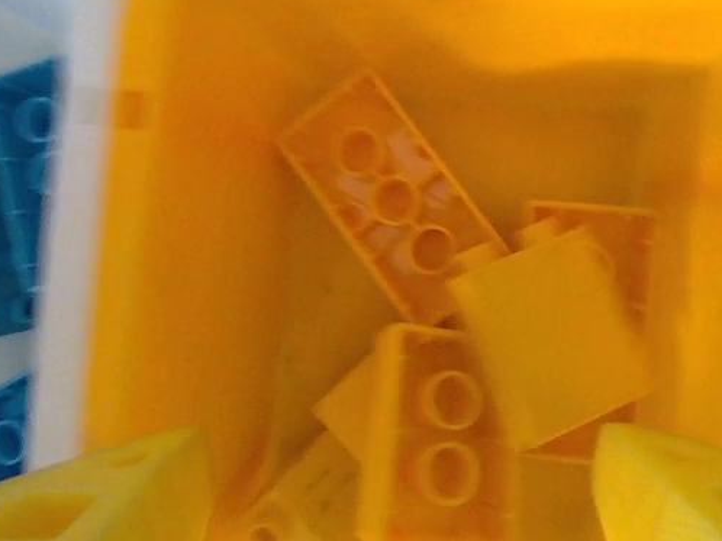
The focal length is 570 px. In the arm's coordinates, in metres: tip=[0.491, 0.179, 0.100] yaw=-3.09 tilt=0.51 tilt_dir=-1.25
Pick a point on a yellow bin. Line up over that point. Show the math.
Yellow bin: at (670, 79)
Spot straight below the gripper: (425, 397)
Offset right in the image ~ 0.057 m
Offset up in the image ~ 0.071 m
Image right, in the arm's axes = (cos(yaw), sin(yaw)) = (cos(-3.09), sin(-3.09)) = (-0.999, -0.052)
Image up, in the arm's axes = (-sin(yaw), cos(yaw)) = (0.052, -0.999)
Move = offset right * image right + offset up * image up = 0.057 * (-0.999, -0.052) + 0.071 * (0.052, -0.999) = (-0.053, -0.074) m
Target = tip + move = (0.491, 0.179) + (-0.053, -0.074) = (0.438, 0.105) m
Distance to move = sqrt((-0.053)**2 + (-0.074)**2) = 0.091 m
Lined up before the move (within 0.02 m)? 0.091 >= 0.02, so no
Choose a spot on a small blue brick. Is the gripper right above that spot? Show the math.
Small blue brick: at (19, 97)
Spot straight below the gripper: (425, 397)
Offset right in the image ~ -0.118 m
Offset up in the image ~ 0.080 m
Image right, in the arm's axes = (cos(yaw), sin(yaw)) = (cos(-3.09), sin(-3.09)) = (-0.999, -0.052)
Image up, in the arm's axes = (-sin(yaw), cos(yaw)) = (0.052, -0.999)
Move = offset right * image right + offset up * image up = -0.118 * (-0.999, -0.052) + 0.080 * (0.052, -0.999) = (0.122, -0.074) m
Target = tip + move = (0.491, 0.179) + (0.122, -0.074) = (0.613, 0.105) m
Distance to move = sqrt(0.122**2 + (-0.074)**2) = 0.143 m
Lined up (within 0.02 m)? 0.143 >= 0.02, so no
